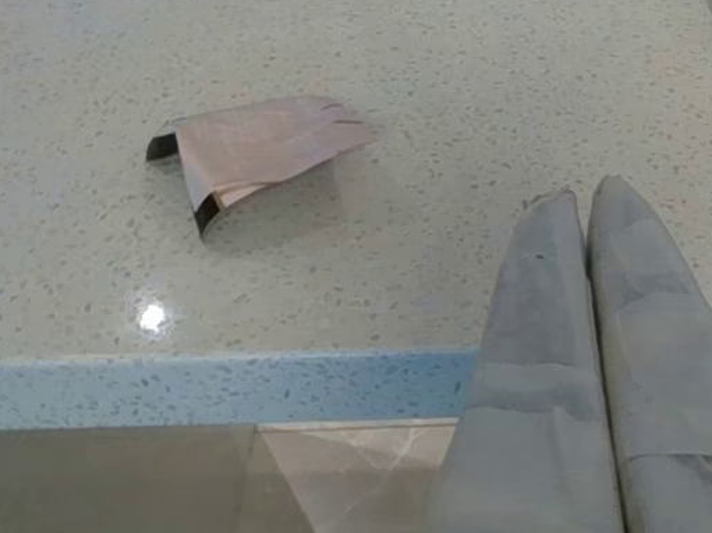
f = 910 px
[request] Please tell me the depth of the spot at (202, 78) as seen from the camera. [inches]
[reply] ~17.8 in
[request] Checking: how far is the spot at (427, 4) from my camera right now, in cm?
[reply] ~48.9 cm
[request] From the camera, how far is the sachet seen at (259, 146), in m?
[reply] ~0.373 m
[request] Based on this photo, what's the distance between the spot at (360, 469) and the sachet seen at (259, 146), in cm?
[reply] ~96.4 cm
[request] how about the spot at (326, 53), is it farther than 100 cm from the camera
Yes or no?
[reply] no
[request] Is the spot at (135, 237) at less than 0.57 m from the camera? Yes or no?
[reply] yes
